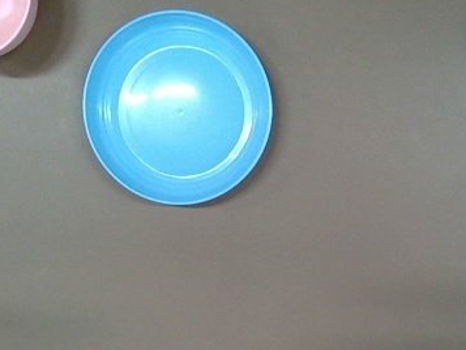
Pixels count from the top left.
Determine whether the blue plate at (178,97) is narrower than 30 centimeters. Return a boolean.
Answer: true
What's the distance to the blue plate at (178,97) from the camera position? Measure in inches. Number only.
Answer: 21.4
